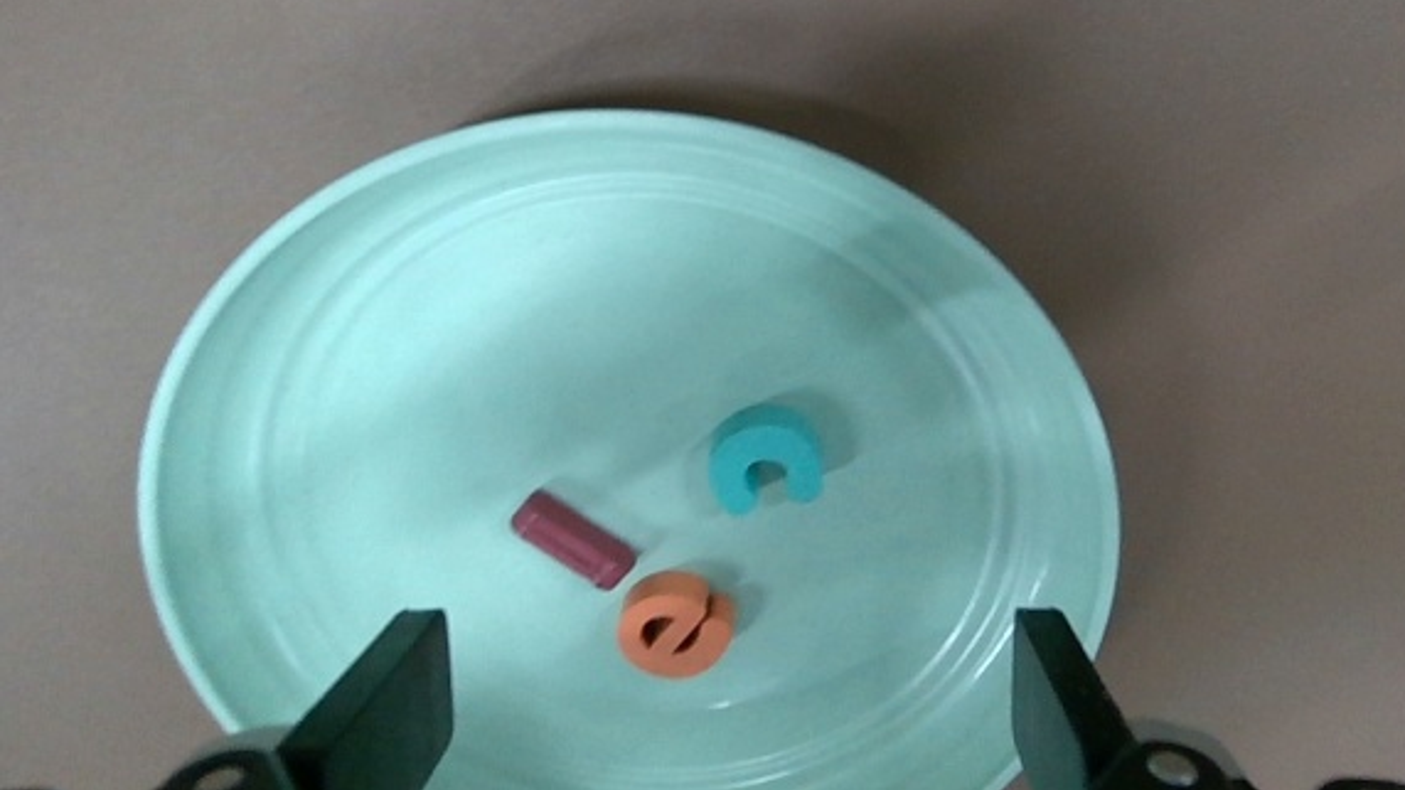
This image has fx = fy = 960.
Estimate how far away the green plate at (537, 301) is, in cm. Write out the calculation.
True size ≈ 18.8 cm
Opposite edges: (141, 479), (1113, 479)
Apparent size = 1113 − 141 = 972 px
Depth = focal length × true size ÷ apparent size = 960 × 18.8 ÷ 972 = 18.6 cm
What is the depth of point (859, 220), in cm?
17.6
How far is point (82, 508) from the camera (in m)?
0.214
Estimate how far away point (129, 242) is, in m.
0.192
